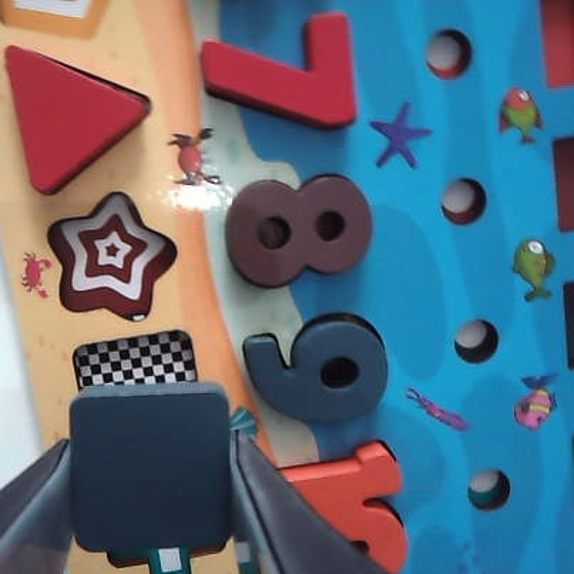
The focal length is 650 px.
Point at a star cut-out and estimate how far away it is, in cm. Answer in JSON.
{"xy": [117, 281], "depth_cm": 18.3}
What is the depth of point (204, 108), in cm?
17.2
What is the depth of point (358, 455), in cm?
18.6
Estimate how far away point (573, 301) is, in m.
0.185
